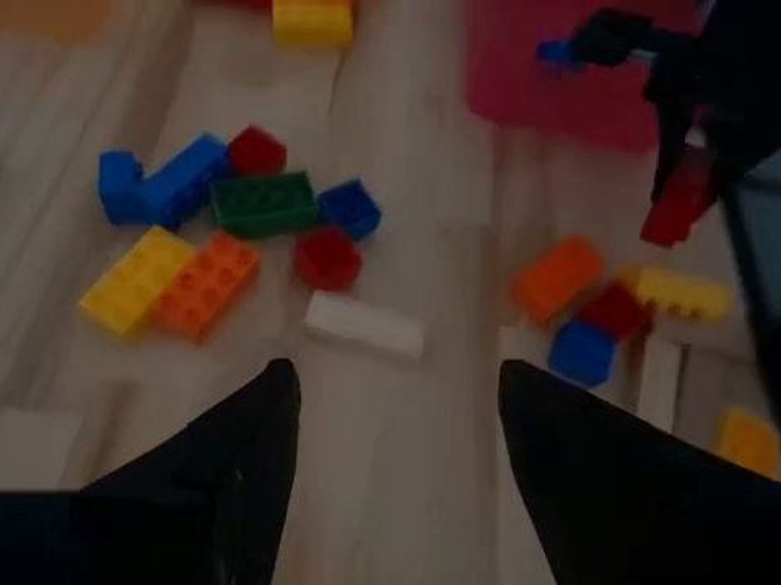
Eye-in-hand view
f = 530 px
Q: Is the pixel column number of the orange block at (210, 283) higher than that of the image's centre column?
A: No.
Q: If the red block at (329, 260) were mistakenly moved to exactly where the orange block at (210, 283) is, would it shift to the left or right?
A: Left.
